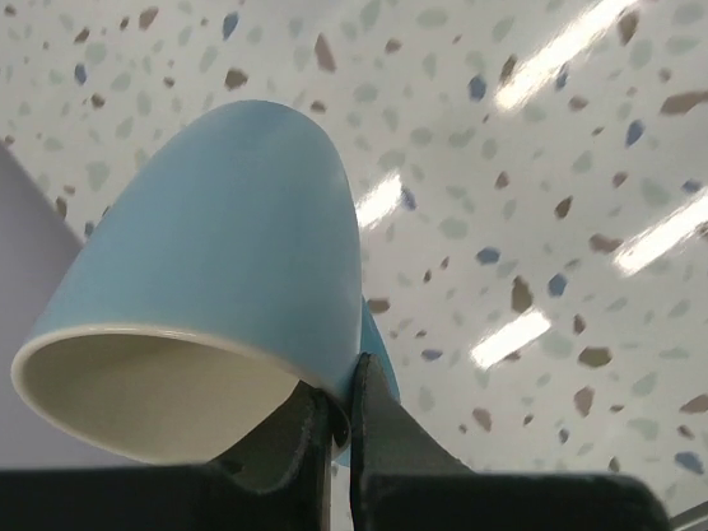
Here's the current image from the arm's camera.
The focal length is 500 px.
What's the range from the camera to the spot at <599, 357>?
about 13.3in
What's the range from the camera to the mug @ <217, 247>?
about 4.5in
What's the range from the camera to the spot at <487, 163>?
about 13.3in
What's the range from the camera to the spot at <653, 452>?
about 13.3in
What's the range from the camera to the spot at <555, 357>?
about 13.7in
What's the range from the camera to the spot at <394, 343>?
about 15.1in
